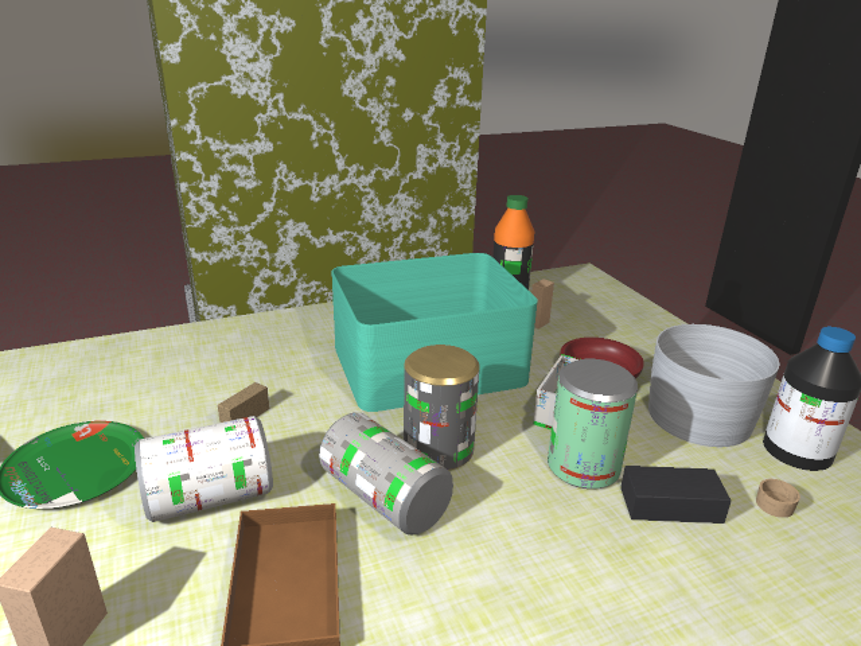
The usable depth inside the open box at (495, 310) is 0.110 m.
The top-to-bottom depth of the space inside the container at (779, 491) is 0.013 m.
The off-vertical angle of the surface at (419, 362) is 90°.
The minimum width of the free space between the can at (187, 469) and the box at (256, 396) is 0.057 m.
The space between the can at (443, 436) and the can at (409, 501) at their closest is 0.018 m.
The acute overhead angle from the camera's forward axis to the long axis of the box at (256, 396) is 32°.
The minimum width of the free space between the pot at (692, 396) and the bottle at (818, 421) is 0.006 m.
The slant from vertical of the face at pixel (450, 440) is 0°.
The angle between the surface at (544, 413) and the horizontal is 90°.
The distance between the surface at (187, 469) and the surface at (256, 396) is 0.168 m.
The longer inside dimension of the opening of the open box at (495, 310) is 0.213 m.
